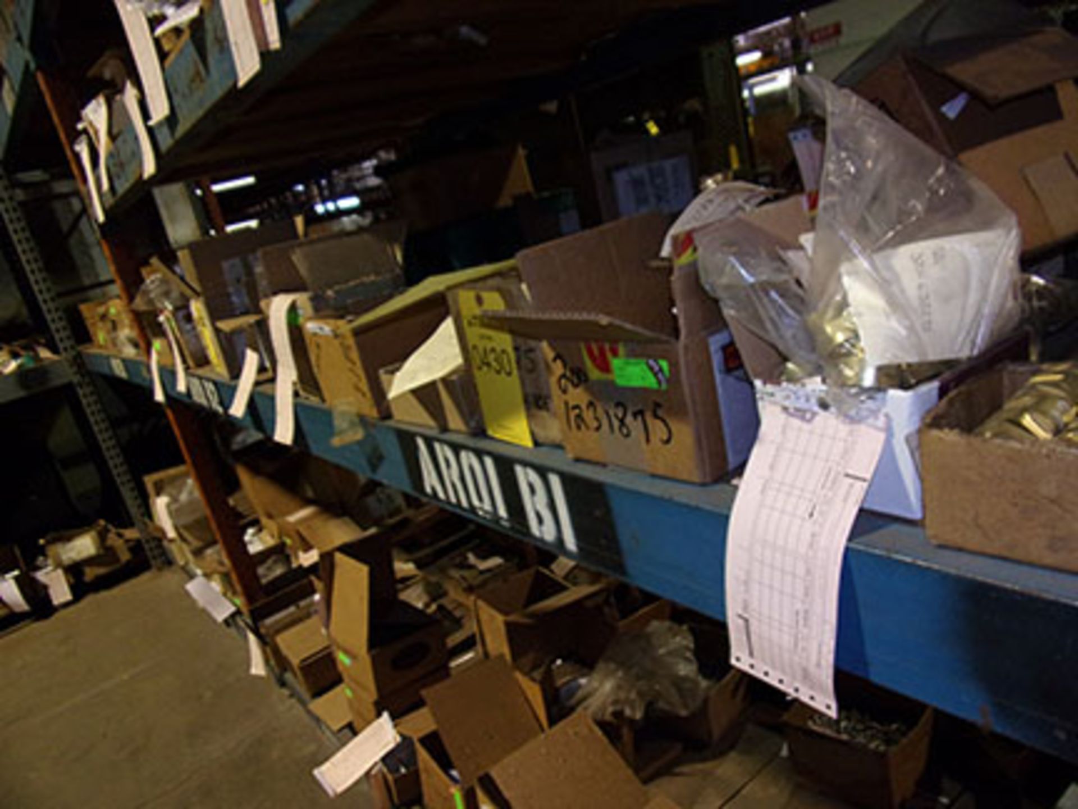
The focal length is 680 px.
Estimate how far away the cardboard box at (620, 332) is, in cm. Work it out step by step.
Endpoints: (587, 229), (701, 484)
Actual size ≈ 27.5 cm
Size in pixels = √((701 - 587)² + (484 - 229)²) = 279 px
Distance = focal length × actual size / size in pixels = 680 × 27.5 / 279 = 67.0 cm
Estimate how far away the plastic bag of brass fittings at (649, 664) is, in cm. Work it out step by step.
Endpoints: (576, 693), (706, 692)
Actual size ≈ 31.9 cm
Size in pixels = √((706 - 576)² + (693 - 692)²) = 130 px
Distance = focal length × actual size / size in pixels = 680 × 31.9 / 130 = 166.9 cm
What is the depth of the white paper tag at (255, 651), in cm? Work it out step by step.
Endpoints: (252, 631), (256, 676)
Actual size ≈ 15.8 cm
Size in pixels = √((256 - 252)² + (676 - 631)²) = 45 px
Distance = focal length × actual size / size in pixels = 680 × 15.8 / 45 = 238.8 cm
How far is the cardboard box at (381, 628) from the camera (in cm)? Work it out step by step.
Endpoints: (369, 565), (370, 695)
Actual size ≈ 33.1 cm
Size in pixels = √((370 - 369)² + (695 - 565)²) = 130 px
Distance = focal length × actual size / size in pixels = 680 × 33.1 / 130 = 173.1 cm
